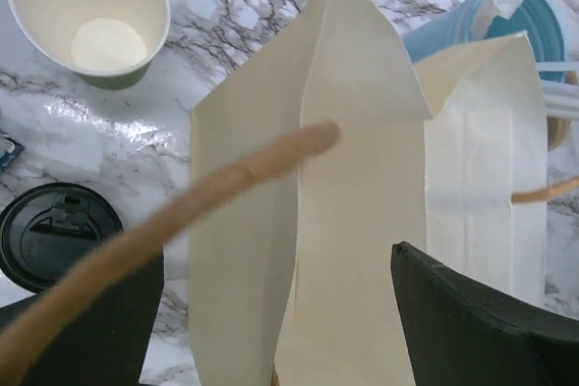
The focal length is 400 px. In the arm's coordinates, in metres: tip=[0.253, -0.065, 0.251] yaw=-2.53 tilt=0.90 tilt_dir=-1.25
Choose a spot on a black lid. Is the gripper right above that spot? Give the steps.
Black lid: at (58, 221)
Where the gripper would land: (200, 215)
Error right in the image ≈ -0.116 m
Error up in the image ≈ -0.002 m
Image right, in the arm's axes = (cos(yaw), sin(yaw)) = (cos(-2.53), sin(-2.53)) = (-0.819, -0.574)
Image up, in the arm's axes = (-sin(yaw), cos(yaw)) = (0.574, -0.819)
Move = error right × image right + error up × image up = -0.116 × (-0.819, -0.574) + (-0.002) × (0.574, -0.819) = (0.094, 0.068) m
New position = tip + move = (0.253, -0.065) + (0.094, 0.068) = (0.347, 0.003) m
Length of the move = √(0.094² + 0.068²) = 0.116 m
Lined up (within 0.02 m)? 0.116 ≥ 0.02, so no
